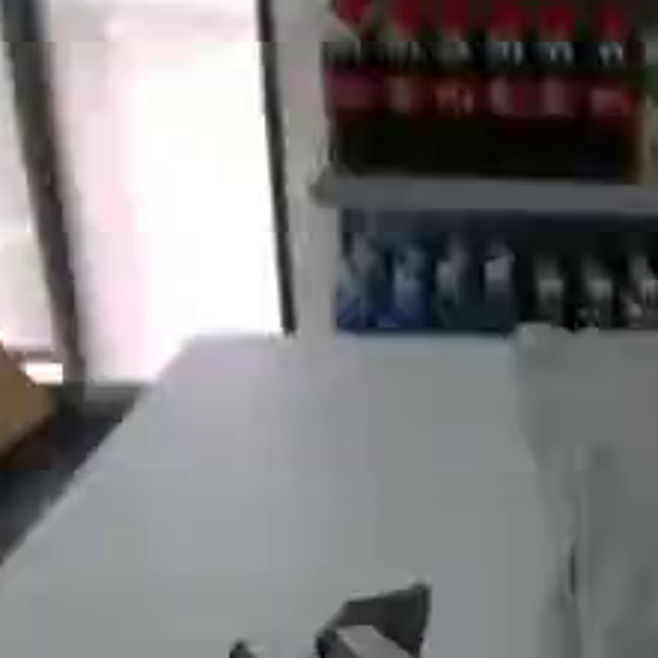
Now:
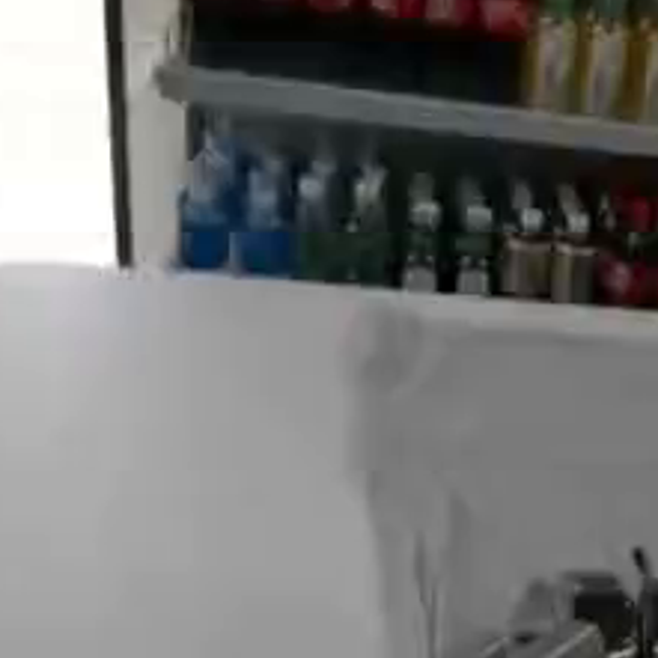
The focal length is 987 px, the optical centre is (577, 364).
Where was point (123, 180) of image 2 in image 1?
[288, 279]
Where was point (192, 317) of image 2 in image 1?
[358, 371]
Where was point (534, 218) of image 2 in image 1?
[651, 285]
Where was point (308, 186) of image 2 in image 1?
[445, 271]
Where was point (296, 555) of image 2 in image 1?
[431, 534]
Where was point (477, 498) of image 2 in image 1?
[577, 491]
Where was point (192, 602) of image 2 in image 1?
[353, 568]
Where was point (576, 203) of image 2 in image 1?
out of view
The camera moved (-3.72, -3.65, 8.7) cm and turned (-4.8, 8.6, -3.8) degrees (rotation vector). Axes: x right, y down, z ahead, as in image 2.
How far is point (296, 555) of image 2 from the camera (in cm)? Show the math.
In image 1: (431, 534)
Lens distortion: small
With the camera's turn undone = (431, 534) rotated by (4.8, -8.6, 3.8) degrees = (269, 439)
Disparity in y = 439 − 555 = -116 px
Pixels from centre = 439 − 364 = 75 px
Depth = (focal length × move down − pixels from centre × move ahead) / disparity = (987 × (-3.65) − 75 × 8.7) / (-116) = (-3602.55 − 652.5) / (-116) = -4255.05 / (-116) = 36.7 cm
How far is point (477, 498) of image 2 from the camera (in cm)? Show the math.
In image 1: (577, 491)
Lens distortion: small
With the camera's turn undone = (577, 491) rotated by (4.8, -8.6, 3.8) degrees = (423, 403)
Disparity in y = 403 − 498 = -95 px
Pixels from centre = 403 − 364 = 39 px
Depth = (focal length × move down − pixels from centre × move ahead) / disparity = (987 × (-3.65) − 39 × 8.7) / (-95) = (-3602.55 − 339.3) / (-95) = -3941.85 / (-95) = 41.5 cm
